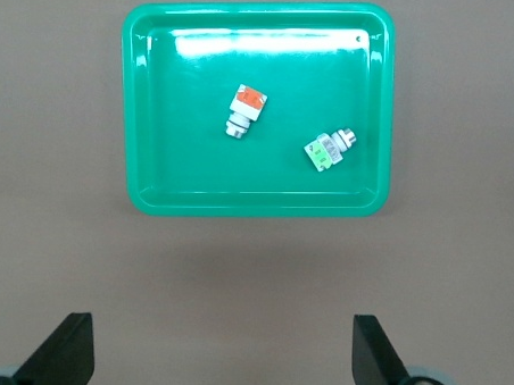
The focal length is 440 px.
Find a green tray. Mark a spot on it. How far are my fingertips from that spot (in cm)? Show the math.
Where the fingertips would meet: pixel (224, 324), depth ≈ 16.4 cm
Green tray: pixel (141, 108), depth ≈ 55.8 cm
Ahead = object depth − fingertip depth = 55.8 − 16.4 = 39.4 cm
Right of the fingertips ≈ -13.0 cm
Down from the fingertips ≈ -12.5 cm
Straight-line distance = √(ahead² + right² + down²) = √(39.4² + (-13.0)² + (-12.5)²) = 43.3 cm
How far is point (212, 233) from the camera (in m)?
0.594
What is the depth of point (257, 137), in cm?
57.7
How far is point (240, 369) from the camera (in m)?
0.619
